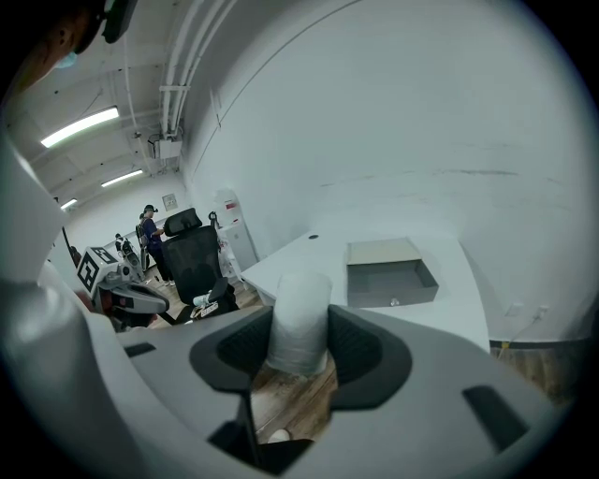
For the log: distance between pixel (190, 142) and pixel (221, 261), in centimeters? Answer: 256.4 centimeters
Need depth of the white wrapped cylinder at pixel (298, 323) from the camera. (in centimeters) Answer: 8.9 centimeters
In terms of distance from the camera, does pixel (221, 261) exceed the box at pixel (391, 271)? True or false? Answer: true
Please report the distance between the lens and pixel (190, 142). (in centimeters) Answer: 215.5 centimeters
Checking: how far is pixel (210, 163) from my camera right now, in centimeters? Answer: 177.8 centimeters
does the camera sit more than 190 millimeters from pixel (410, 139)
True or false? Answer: true
